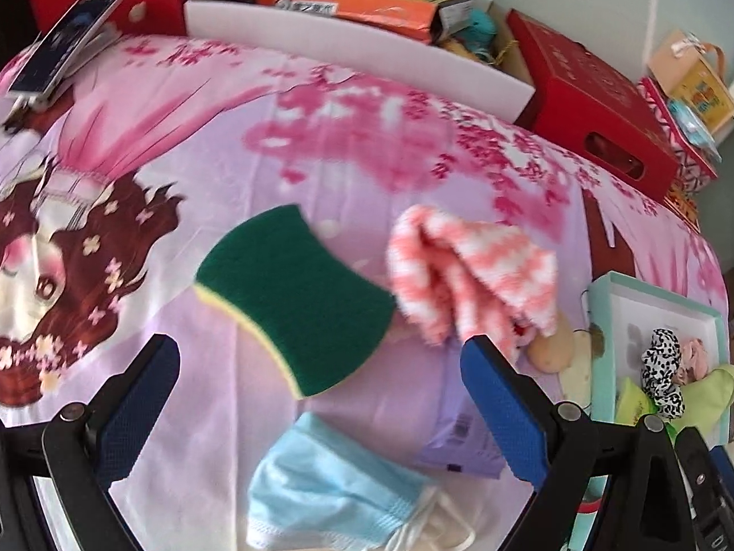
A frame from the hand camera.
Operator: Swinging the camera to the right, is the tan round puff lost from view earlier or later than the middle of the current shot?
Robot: Later
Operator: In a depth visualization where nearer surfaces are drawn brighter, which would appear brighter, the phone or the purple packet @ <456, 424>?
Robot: The purple packet
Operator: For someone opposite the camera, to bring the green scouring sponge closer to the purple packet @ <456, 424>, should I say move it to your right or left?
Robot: Left
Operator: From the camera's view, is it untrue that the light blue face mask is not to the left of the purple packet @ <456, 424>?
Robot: Yes
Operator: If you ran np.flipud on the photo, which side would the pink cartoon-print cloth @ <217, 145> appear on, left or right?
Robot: Left
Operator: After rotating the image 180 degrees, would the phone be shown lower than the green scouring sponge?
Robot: Yes
